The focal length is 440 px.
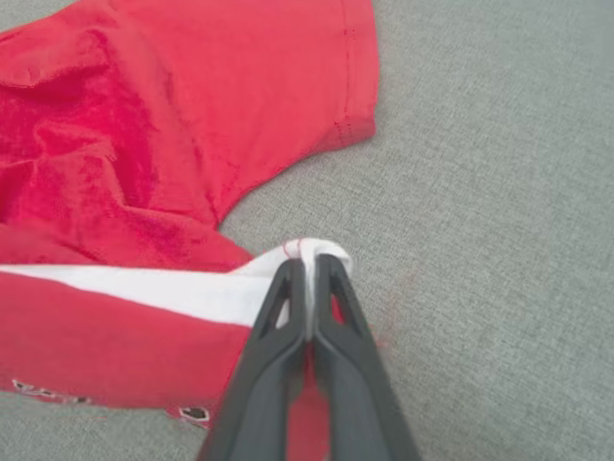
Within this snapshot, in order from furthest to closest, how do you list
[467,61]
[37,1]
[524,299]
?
[37,1] → [467,61] → [524,299]

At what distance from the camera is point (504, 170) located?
0.20 m

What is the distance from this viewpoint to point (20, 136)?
0.766ft

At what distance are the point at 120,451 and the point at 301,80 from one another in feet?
0.65

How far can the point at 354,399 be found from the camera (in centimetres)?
6.7

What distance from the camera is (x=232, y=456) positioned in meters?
0.06

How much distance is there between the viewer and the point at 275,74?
0.24 m

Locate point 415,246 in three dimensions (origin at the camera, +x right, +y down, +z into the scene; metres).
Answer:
(0.047, 0.007, 0.190)

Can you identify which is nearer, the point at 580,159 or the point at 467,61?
the point at 580,159

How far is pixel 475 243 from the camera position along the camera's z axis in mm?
187

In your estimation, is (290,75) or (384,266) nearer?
(384,266)

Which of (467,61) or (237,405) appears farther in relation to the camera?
(467,61)

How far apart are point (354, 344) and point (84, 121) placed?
0.22 meters

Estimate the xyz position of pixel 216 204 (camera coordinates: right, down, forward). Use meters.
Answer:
(-0.044, -0.012, 0.212)

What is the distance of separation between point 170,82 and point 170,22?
0.149ft

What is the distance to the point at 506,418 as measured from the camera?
0.16 metres

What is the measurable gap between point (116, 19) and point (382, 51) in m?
0.15

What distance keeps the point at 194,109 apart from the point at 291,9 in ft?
0.27

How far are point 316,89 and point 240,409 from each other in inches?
7.65

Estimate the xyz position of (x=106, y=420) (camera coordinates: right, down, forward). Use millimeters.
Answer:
(-89, 85, 193)

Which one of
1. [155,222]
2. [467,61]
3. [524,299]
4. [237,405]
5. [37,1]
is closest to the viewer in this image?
[237,405]

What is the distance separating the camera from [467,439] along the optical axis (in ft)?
0.52

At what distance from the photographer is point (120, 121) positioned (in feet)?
0.75
